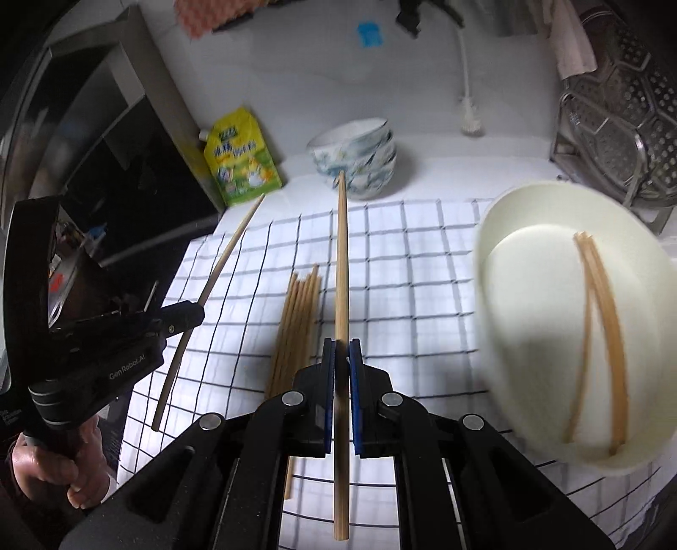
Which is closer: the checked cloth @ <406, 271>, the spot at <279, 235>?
checked cloth @ <406, 271>

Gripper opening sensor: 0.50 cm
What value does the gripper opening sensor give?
The gripper opening sensor reads 0.50 cm.

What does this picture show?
A black gripper holds a wooden stick upright in view over a checked cloth, with more sticks, some bowls and a pale oval basin around it.

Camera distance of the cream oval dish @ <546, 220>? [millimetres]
230

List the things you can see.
chopsticks, bowls, oval basin, checked cloth, yellow pouch, grippers

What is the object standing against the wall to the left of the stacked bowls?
a yellow and green pouch

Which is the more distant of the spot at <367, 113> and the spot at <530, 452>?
spot at <367, 113>

